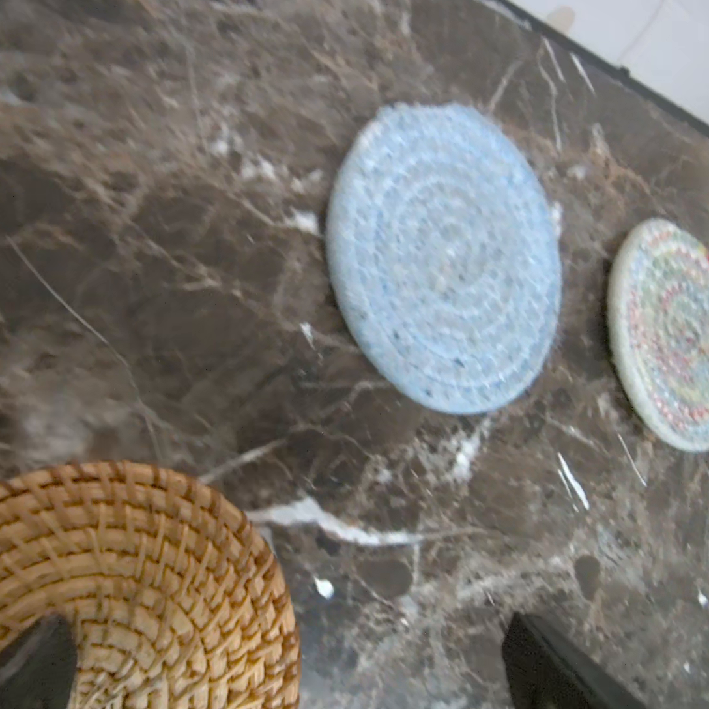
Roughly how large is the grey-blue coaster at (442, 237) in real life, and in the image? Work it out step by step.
Physical size: about 10.5 cm
Opposite edges: (441, 106), (445, 412)
Size in the image = sqrt((445 - 441)^2 + (412 - 106)^2) = 306 px
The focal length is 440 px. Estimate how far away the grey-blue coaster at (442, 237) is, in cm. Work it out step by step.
Depth = focal length * physical size / size in the image = 440 * 10.5 / 306 = 15.1 cm
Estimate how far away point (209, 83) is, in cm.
13.2
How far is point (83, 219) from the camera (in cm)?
11.4
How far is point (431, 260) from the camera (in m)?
0.151
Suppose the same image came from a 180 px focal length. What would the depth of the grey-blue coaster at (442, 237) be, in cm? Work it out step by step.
Depth = focal length * physical size / size in the image = 180 * 10.5 / 306 = 6.2 cm
